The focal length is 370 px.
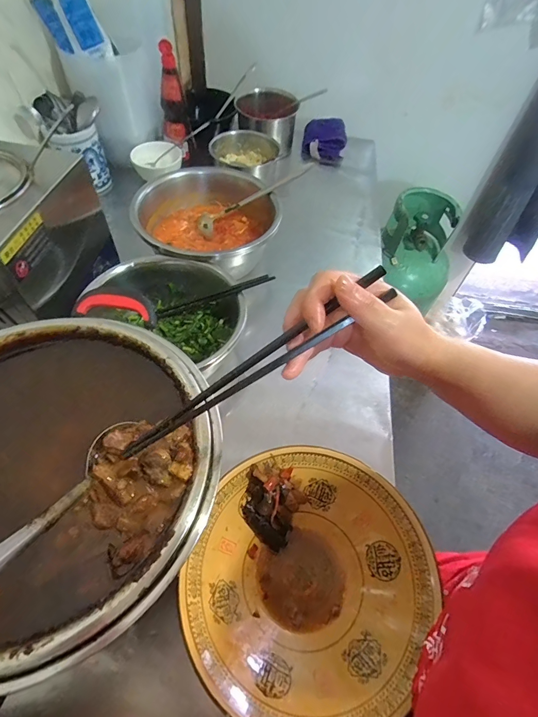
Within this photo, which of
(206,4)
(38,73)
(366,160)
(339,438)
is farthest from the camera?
(206,4)

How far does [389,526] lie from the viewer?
15.65 inches

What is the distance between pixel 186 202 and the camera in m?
0.690

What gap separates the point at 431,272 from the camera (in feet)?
3.721

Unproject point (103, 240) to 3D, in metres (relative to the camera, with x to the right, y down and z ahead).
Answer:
(-0.260, -0.187, 0.582)

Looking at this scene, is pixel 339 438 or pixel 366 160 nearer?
pixel 339 438

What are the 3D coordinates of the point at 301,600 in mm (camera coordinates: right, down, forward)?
(34, 256, 390)

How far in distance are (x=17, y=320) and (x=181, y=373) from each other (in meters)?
0.287

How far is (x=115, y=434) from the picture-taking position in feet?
0.958

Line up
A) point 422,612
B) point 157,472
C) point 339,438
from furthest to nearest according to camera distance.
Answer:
point 339,438
point 422,612
point 157,472

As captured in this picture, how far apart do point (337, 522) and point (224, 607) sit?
5.81 inches

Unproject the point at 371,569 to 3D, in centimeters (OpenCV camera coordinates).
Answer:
(11.0, 22.6, 39.6)

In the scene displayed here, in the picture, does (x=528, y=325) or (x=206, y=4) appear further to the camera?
(x=528, y=325)

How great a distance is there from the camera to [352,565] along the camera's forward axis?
1.329 feet

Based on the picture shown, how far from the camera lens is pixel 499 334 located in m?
1.620

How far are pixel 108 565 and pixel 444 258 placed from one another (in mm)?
1225

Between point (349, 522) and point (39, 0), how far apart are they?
37.26 inches

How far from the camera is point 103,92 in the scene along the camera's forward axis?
0.710 metres

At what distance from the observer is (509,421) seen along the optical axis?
0.971 ft

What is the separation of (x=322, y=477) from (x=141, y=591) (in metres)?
0.235

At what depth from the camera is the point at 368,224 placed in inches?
31.05

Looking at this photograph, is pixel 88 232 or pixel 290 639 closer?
pixel 290 639

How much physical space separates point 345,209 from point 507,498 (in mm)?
995
